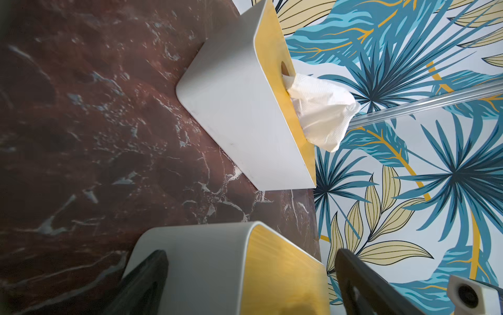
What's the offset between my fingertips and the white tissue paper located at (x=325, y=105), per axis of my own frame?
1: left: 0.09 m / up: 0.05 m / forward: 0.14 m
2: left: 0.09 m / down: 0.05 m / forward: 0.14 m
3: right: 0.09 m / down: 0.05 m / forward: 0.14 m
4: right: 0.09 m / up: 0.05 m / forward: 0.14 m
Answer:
4
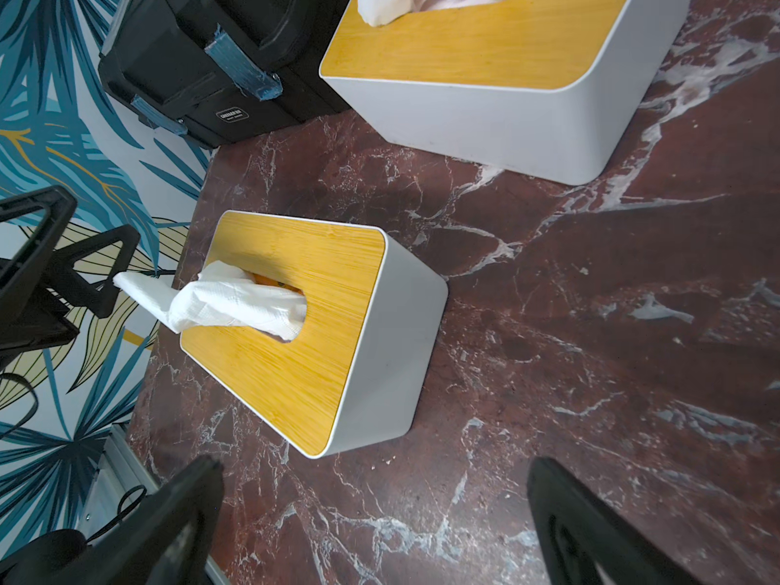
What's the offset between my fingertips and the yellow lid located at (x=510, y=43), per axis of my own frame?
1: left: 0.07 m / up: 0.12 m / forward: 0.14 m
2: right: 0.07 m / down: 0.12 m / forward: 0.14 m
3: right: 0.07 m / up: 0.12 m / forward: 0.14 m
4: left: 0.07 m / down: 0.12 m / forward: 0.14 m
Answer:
3
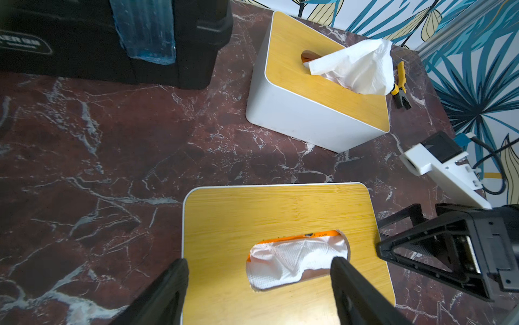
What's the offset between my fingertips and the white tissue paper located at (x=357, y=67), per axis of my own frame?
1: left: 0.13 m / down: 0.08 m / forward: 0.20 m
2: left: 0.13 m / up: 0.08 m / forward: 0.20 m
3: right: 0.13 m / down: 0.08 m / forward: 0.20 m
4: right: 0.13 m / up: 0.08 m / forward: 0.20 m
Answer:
4
